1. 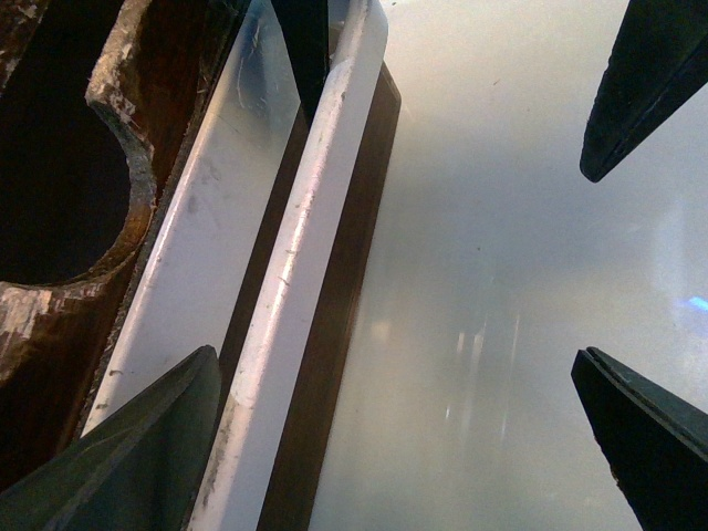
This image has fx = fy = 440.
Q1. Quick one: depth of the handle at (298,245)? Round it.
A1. approx. 10 centimetres

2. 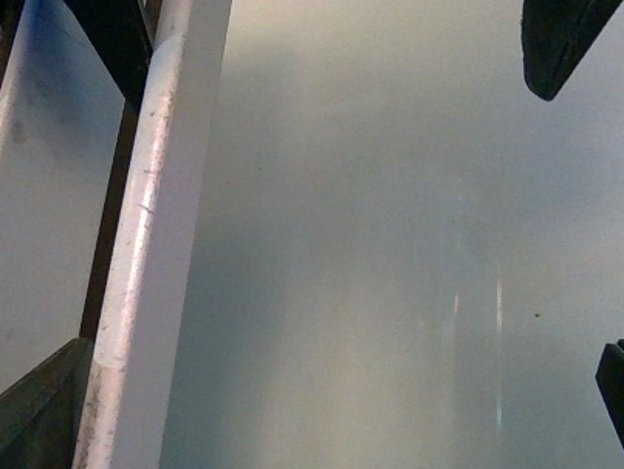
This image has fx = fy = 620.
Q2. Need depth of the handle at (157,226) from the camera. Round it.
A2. approx. 10 centimetres

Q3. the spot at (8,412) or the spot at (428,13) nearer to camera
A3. the spot at (8,412)

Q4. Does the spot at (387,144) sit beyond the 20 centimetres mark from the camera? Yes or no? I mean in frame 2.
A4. yes

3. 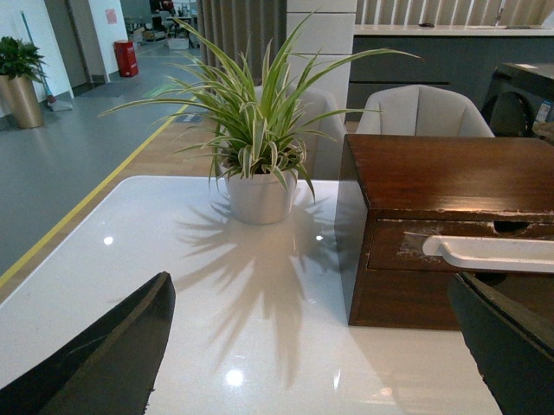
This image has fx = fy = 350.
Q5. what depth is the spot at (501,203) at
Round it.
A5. approx. 41 centimetres

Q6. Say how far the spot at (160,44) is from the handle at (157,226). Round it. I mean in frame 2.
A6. approx. 3 centimetres

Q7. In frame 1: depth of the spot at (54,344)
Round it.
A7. approx. 9 centimetres

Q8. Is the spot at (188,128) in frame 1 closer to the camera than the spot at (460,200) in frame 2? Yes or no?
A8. yes

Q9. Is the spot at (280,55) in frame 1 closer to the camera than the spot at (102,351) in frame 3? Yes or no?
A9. no

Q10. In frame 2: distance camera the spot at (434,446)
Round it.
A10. approx. 23 centimetres

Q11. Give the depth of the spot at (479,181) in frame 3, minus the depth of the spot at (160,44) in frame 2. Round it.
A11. 36 centimetres

